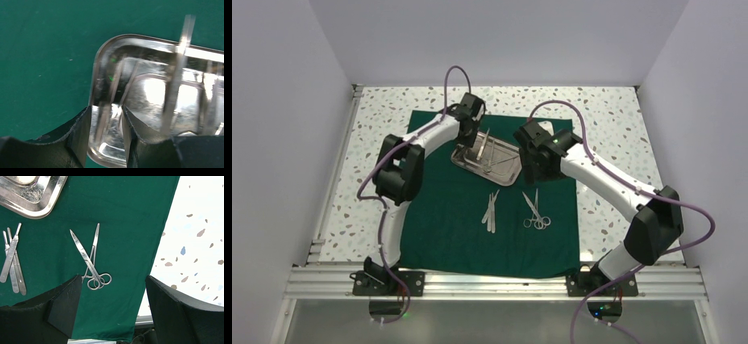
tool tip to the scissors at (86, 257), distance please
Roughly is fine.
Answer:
14 cm.
